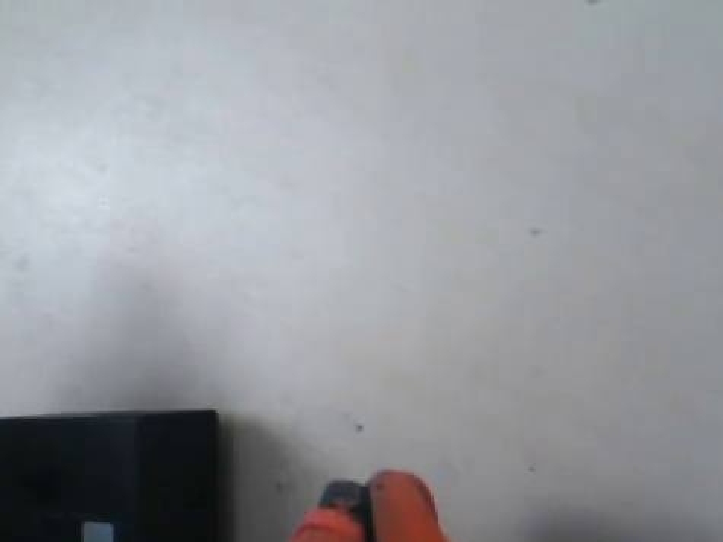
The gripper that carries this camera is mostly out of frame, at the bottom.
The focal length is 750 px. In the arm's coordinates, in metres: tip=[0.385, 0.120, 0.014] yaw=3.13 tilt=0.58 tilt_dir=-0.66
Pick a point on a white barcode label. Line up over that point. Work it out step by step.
White barcode label: pixel (98, 533)
Where the gripper would land: (442, 496)
Gap right in the picture ≈ -0.056 m
Gap up in the picture ≈ -0.007 m
Picture right, in the arm's axes = (cos(yaw), sin(yaw)) = (cos(3.13), sin(3.13)) = (-1.000, 0.012)
Picture up, in the arm's axes = (-sin(yaw), cos(yaw)) = (-0.012, -1.000)
Move = gap right × picture right + gap up × picture up = -0.056 × (-1.000, 0.012) + (-0.007) × (-0.012, -1.000) = (0.056, 0.006) m
New position = tip + move = (0.385, 0.120) + (0.056, 0.006) = (0.441, 0.126) m
Distance to move = √(0.056² + 0.006²) = 0.056 m
Lined up already (within 0.02 m)? 0.056 ≥ 0.02, so no
